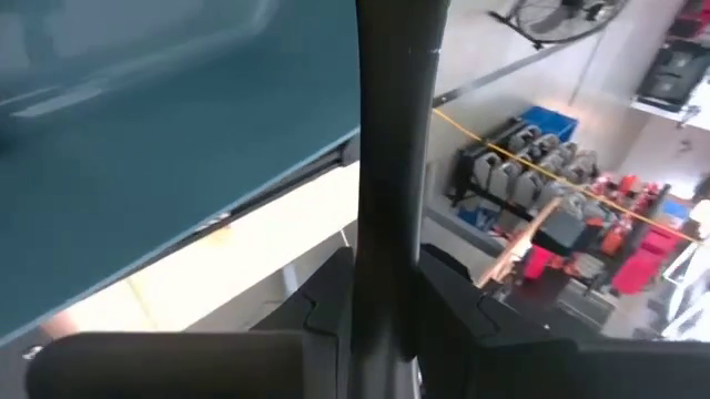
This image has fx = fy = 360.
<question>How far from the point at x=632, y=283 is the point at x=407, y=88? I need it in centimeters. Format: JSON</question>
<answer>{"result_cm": 273.0}</answer>
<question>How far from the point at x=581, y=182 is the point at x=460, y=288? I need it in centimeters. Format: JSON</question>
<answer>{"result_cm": 297.6}</answer>
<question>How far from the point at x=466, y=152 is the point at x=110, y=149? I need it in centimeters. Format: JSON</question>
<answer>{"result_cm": 268.5}</answer>
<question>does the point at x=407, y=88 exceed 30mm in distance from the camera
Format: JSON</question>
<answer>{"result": true}</answer>
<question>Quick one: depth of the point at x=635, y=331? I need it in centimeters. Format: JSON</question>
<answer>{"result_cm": 415.5}</answer>
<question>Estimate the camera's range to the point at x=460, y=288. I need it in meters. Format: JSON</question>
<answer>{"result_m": 0.077}</answer>
